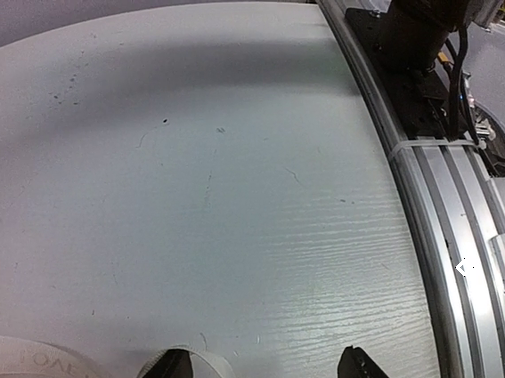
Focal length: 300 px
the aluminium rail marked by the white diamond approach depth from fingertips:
86mm
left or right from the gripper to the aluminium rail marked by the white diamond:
right
